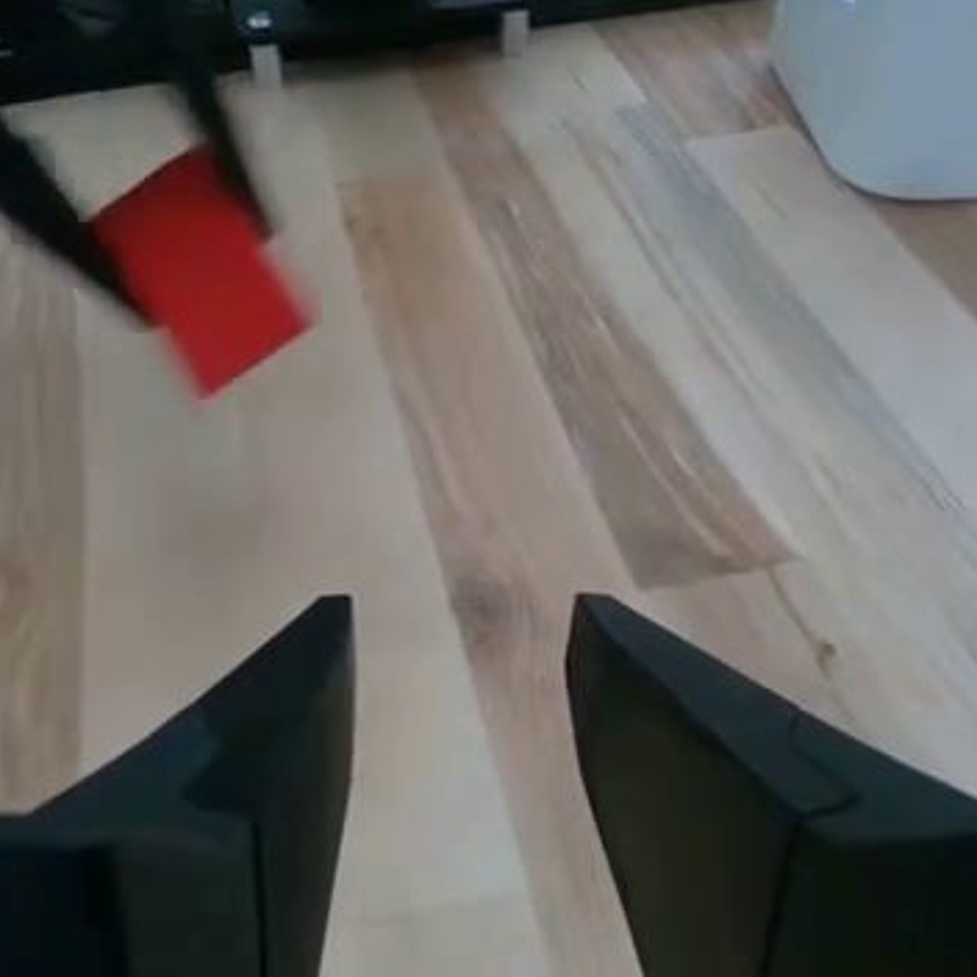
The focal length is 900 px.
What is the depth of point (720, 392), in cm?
25.5
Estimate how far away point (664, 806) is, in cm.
7.7
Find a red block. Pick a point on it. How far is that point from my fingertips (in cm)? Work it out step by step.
Where the fingertips would meet: pixel (460, 634), depth ≈ 10.9 cm
Red block: pixel (179, 237), depth ≈ 19.5 cm
Forward = object depth - fingertip depth = 19.5 - 10.9 = 8.6 cm
Right of the fingertips ≈ -5.3 cm
Down from the fingertips ≈ -7.1 cm
Total distance = √(forward² + right² + down²) = √(8.6² + (-5.3)² + (-7.1)²) = 12.3 cm
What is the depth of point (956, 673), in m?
0.196
